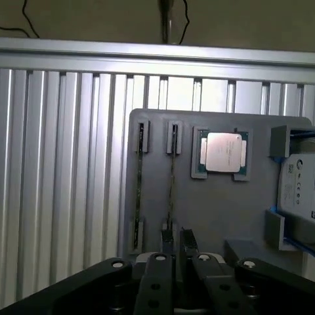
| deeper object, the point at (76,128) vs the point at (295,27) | the point at (295,27) |
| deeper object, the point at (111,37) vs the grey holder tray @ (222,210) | the point at (111,37) |
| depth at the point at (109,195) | 303mm |
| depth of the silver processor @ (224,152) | 279mm |
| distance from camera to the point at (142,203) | 294mm |
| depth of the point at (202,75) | 300mm |
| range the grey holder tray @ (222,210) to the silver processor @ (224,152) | 68mm |
